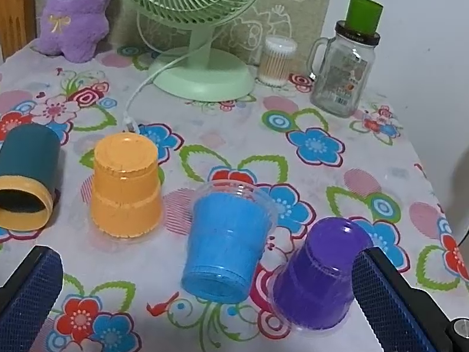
Operator: how long is the thing, the orange cup located at 125,184
I need it in cm.
Robot: 9.2 cm
Operator: How much jaw opening does the orange cup located at 125,184 require (cm)?
Robot: 6.0 cm
Operator: If you stretched a string from the orange cup located at 125,184 straight to the blue cup located at 227,244, how long would it be (cm)?
Robot: 9.2 cm
Operator: Which one is less deep in the scene, the purple cup located at 319,279 or the orange cup located at 125,184?
Robot: the purple cup
